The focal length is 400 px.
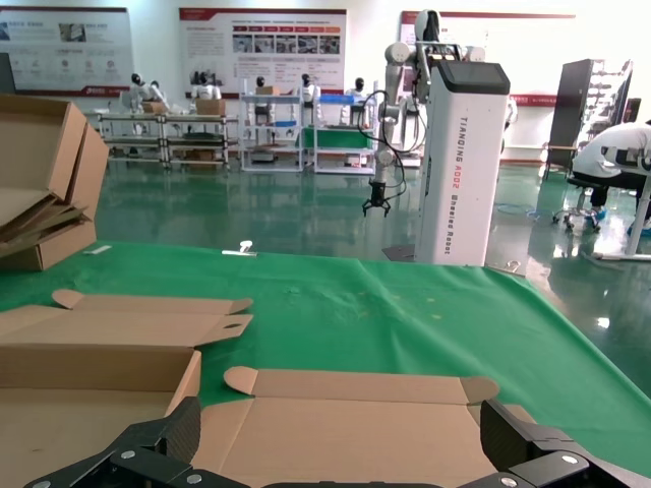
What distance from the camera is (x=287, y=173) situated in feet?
19.278

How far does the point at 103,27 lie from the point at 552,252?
651.1 centimetres

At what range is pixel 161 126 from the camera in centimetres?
573.9

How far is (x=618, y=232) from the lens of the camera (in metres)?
3.440

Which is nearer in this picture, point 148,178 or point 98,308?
point 98,308

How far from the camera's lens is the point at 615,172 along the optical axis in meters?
2.746

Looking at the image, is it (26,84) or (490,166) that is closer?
(490,166)

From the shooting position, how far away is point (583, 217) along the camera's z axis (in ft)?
11.692

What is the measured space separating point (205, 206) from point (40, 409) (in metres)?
3.812

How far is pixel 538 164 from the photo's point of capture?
578.5 centimetres

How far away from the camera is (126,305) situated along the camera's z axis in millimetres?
617

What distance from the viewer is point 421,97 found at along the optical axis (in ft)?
5.876

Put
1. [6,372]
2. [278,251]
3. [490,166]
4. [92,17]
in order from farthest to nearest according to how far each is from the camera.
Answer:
[92,17], [278,251], [490,166], [6,372]

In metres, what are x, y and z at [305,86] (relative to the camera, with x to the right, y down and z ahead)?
(-0.318, -2.321, 5.798)

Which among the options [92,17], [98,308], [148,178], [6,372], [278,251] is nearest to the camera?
[6,372]

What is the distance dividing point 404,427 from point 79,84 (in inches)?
285.03

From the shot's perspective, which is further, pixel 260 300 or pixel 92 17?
pixel 92 17

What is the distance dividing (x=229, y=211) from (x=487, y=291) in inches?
135.22

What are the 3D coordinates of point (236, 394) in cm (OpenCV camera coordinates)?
(-10.0, 16.4, 43.6)

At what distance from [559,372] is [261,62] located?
6.279 m

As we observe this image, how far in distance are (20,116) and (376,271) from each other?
29.41 inches

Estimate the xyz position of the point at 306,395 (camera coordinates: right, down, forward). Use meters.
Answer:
(-0.023, 0.164, 0.433)

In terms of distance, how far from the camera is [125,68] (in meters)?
5.876
